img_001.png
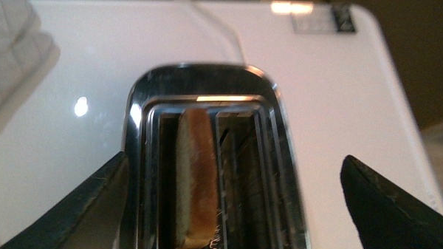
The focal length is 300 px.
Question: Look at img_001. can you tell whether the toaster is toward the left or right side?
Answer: left

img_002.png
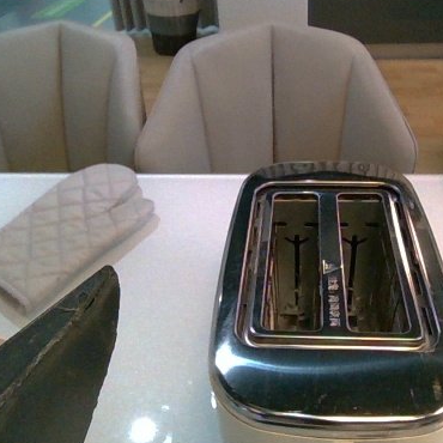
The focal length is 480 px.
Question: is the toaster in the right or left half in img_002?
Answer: right

